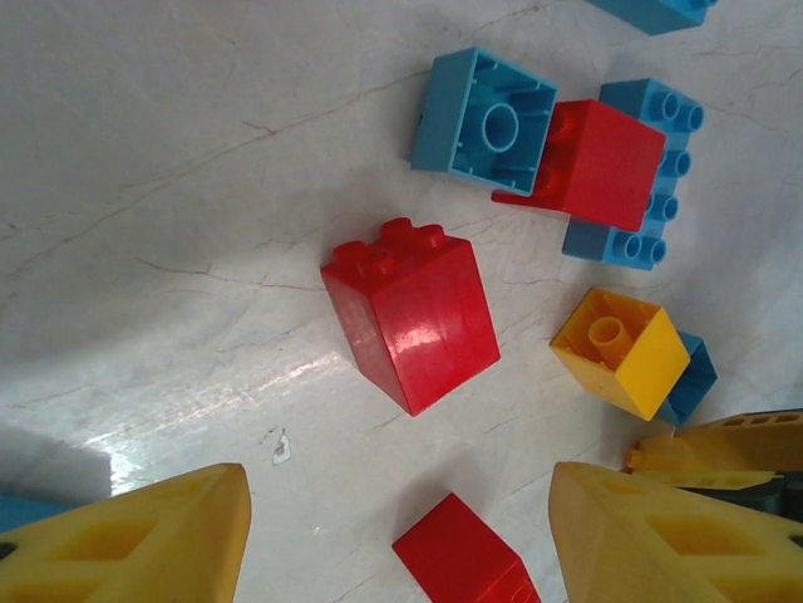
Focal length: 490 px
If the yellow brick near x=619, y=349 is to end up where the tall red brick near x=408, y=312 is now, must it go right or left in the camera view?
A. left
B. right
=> A
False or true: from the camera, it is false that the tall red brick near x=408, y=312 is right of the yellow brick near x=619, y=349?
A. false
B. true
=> B
